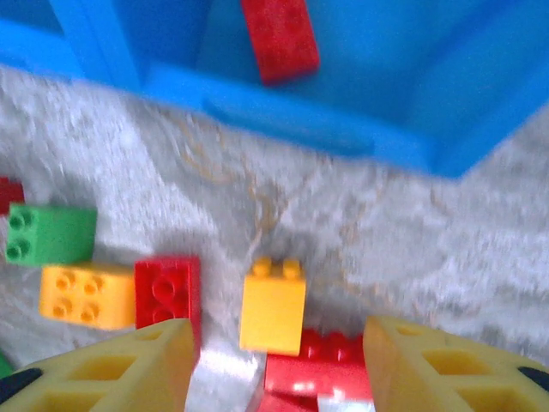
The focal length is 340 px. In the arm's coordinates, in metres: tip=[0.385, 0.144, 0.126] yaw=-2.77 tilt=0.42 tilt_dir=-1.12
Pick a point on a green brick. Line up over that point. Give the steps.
Green brick: pixel (46, 235)
Spot straight below the gripper: (284, 271)
Offset right in the picture ≈ -0.128 m
Offset up in the picture ≈ 0.021 m
Picture right, in the arm's axes = (cos(yaw), sin(yaw)) = (cos(-2.77), sin(-2.77)) = (-0.932, -0.363)
Picture up, in the arm's axes = (-sin(yaw), cos(yaw)) = (0.363, -0.932)
Move = offset right × picture right + offset up × picture up = -0.128 × (-0.932, -0.363) + 0.021 × (0.363, -0.932) = (0.127, 0.027) m
Goal = tip + move = (0.385, 0.144) + (0.127, 0.027) = (0.512, 0.171) m
Length of the move = √(0.127² + 0.027²) = 0.130 m
Lined up before moving (within 0.02 m)? 0.130 ≥ 0.02, so no
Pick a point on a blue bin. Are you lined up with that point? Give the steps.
Blue bin: pixel (422, 83)
Spot straight below the gripper: (284, 271)
Offset right in the picture ≈ 0.079 m
Offset up in the picture ≈ 0.101 m
Picture right, in the arm's axes = (cos(yaw), sin(yaw)) = (cos(-2.77), sin(-2.77)) = (-0.932, -0.363)
Picture up, in the arm's axes = (-sin(yaw), cos(yaw)) = (0.363, -0.932)
Move = offset right × picture right + offset up × picture up = 0.079 × (-0.932, -0.363) + 0.101 × (0.363, -0.932) = (-0.037, -0.123) m
Goal = tip + move = (0.385, 0.144) + (-0.037, -0.123) = (0.348, 0.021) m
Length of the move = √((-0.037)² + (-0.123)²) = 0.128 m
Lined up (within 0.02 m)? 0.128 ≥ 0.02, so no
